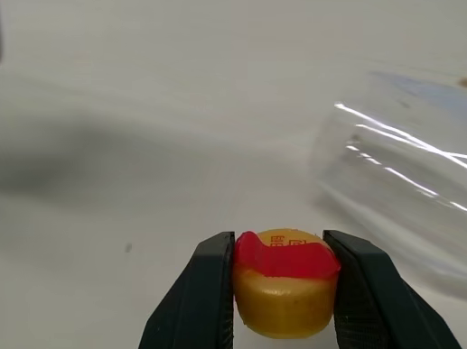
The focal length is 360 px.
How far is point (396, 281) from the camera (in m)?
0.07
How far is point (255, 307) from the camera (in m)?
0.08
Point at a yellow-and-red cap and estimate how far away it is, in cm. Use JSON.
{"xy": [284, 281], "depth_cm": 7.7}
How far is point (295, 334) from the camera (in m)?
0.08
